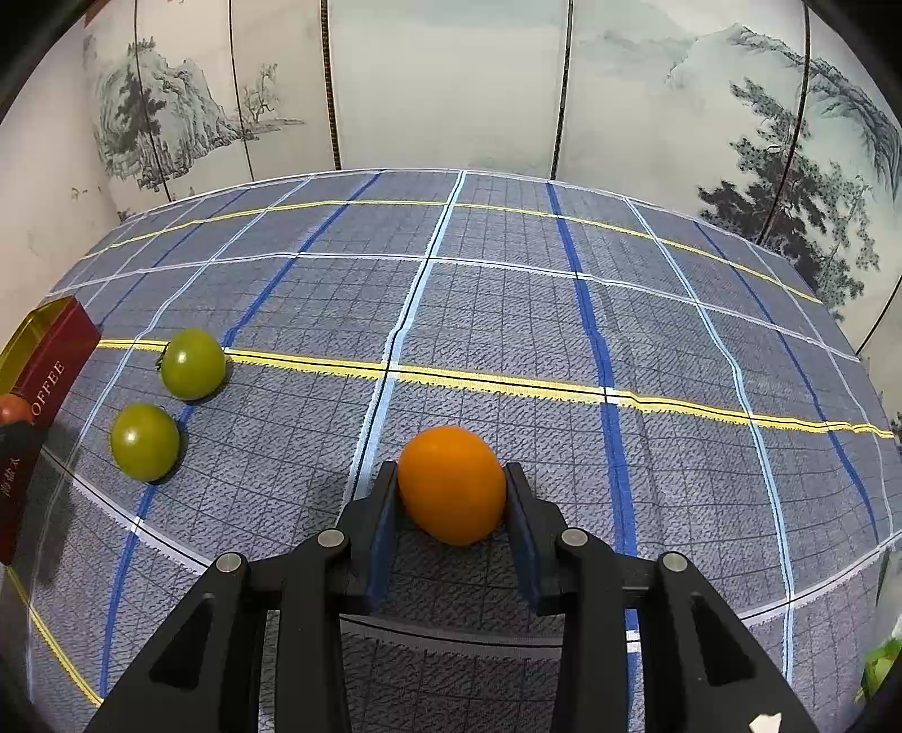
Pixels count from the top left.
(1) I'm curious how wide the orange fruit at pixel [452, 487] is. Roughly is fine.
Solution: 0.03 m or so.
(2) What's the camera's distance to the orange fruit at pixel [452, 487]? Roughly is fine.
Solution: Somewhere near 0.10 m.
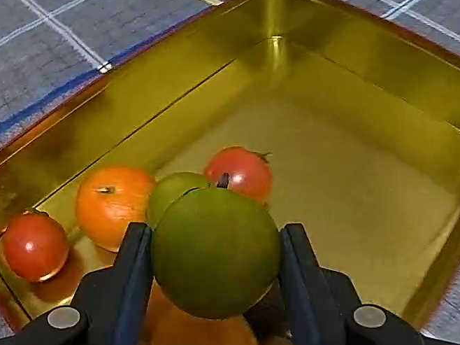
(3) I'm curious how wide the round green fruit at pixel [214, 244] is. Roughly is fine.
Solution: 0.03 m or so.
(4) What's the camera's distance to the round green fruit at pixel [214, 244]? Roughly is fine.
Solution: Somewhere near 0.10 m.
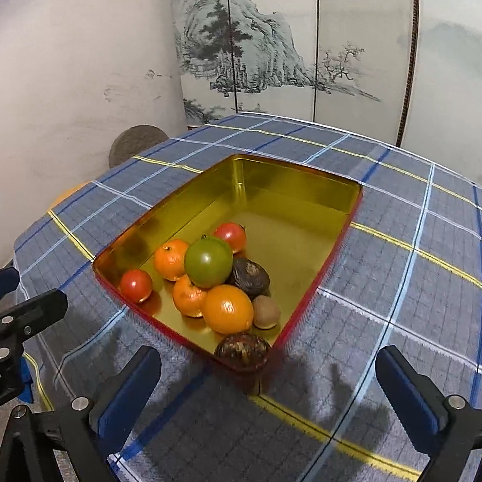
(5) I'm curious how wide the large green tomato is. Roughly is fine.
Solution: 0.04 m or so.
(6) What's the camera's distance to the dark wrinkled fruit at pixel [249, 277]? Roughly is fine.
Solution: Somewhere near 0.20 m.
